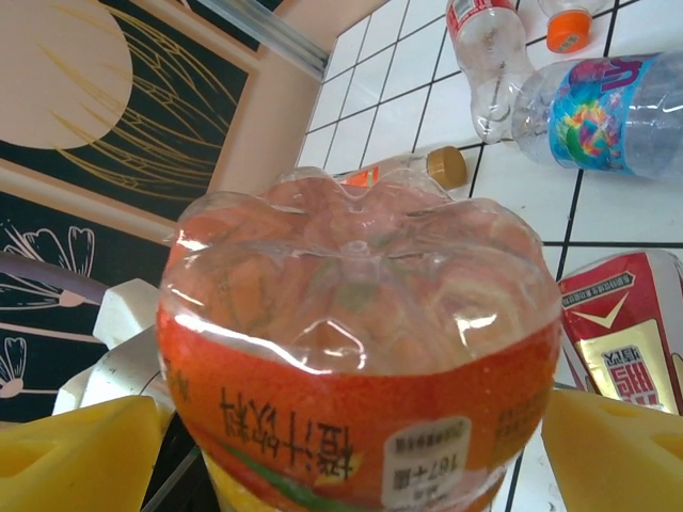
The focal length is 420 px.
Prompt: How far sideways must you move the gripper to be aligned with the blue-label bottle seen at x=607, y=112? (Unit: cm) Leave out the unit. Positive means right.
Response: 15.0

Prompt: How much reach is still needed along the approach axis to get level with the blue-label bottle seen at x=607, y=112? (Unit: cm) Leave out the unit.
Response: 18.5

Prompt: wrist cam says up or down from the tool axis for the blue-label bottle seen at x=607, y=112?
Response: up

